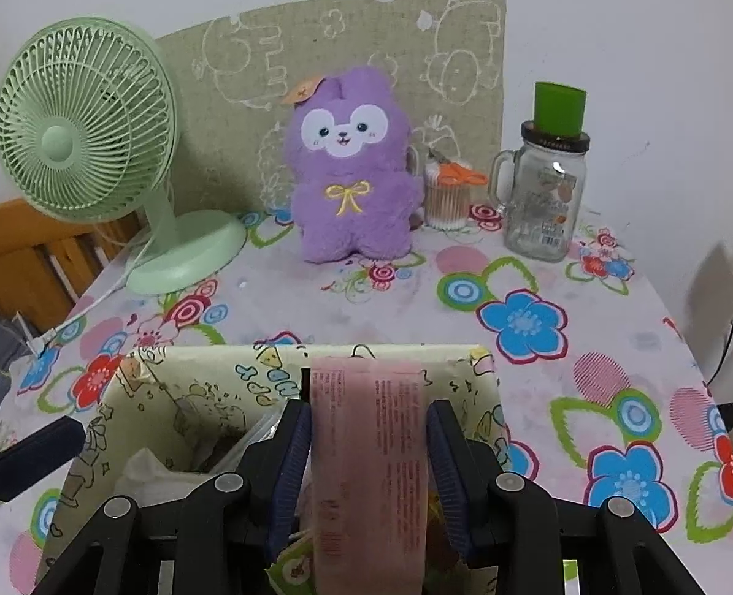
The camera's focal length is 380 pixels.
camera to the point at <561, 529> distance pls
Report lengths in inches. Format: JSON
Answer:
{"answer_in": 2.5}
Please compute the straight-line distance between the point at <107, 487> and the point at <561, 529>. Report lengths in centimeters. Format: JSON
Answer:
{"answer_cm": 19.4}
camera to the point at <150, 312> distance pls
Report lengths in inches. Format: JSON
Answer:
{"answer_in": 14.5}
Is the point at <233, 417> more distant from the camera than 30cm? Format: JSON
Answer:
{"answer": false}
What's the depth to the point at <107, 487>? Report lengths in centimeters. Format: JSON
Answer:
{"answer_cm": 13.9}
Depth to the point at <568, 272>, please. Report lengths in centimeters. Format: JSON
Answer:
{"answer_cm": 36.4}
